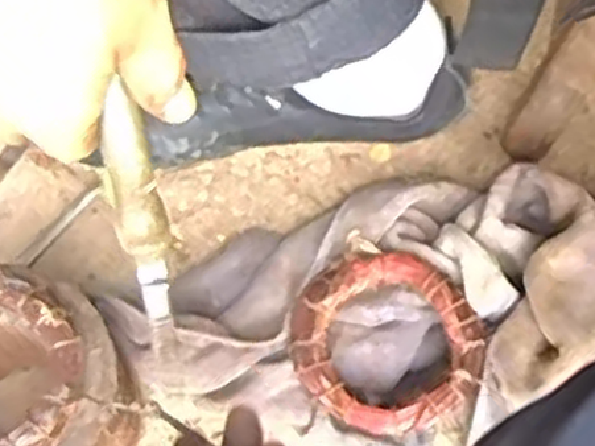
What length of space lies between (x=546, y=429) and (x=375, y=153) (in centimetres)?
36.1

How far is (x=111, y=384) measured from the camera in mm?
467

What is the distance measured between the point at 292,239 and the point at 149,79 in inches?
9.13

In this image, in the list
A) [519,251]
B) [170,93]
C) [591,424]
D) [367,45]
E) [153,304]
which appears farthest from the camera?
[519,251]

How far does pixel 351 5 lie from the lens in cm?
49.4

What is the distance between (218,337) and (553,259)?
193mm

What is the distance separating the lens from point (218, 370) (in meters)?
0.555

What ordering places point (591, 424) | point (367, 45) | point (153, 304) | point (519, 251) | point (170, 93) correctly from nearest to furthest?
point (591, 424), point (170, 93), point (153, 304), point (367, 45), point (519, 251)

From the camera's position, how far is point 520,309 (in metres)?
0.548

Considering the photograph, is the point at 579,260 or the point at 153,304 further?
the point at 579,260

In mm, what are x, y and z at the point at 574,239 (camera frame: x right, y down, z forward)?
(155, 9, 548)

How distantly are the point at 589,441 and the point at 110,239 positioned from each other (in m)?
0.392

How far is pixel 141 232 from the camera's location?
1.337 ft

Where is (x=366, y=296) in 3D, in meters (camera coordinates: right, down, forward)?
(0.040, 0.043, 0.570)

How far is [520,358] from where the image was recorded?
542mm

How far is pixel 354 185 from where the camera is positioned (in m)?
0.614

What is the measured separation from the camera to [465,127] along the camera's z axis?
25.05 inches

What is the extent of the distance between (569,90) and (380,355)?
0.627ft

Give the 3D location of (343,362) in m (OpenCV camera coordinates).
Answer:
(0.027, 0.081, 0.559)

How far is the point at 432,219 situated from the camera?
58.6 centimetres

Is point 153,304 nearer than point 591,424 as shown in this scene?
No

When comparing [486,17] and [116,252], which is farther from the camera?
[116,252]

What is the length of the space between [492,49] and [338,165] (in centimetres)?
16.7
